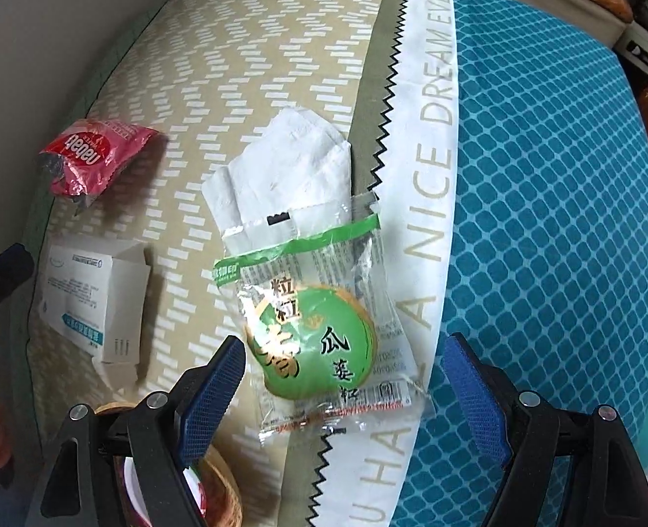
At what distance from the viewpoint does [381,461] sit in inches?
4.91

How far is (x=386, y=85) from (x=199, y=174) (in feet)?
0.414

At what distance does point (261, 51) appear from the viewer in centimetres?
18.0

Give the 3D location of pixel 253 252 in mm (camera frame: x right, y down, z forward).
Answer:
(-31, -5, 128)

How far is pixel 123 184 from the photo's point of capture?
18.0cm

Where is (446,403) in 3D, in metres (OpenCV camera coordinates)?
(0.058, 0.068, 0.126)

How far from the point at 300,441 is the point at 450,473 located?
3.13 inches

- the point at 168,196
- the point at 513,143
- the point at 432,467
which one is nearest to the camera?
the point at 432,467

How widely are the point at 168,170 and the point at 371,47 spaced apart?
158 mm

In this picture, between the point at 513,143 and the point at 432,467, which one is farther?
the point at 513,143

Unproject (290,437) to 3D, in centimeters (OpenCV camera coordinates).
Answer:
(-1.8, 8.7, 13.3)

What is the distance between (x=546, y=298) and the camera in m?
0.125

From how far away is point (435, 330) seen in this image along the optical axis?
5.22 inches

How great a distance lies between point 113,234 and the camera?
17.4 cm

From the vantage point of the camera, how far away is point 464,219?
13.9 cm

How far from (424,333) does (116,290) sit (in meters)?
0.163

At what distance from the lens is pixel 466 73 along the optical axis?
5.98 inches

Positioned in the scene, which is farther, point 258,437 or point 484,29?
point 484,29

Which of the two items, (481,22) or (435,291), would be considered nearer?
(435,291)

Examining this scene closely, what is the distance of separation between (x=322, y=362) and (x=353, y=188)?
88mm

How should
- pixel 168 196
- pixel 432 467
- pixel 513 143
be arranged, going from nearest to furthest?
pixel 432 467 → pixel 513 143 → pixel 168 196

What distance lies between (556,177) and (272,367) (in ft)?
0.596

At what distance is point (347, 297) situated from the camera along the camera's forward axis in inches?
4.43
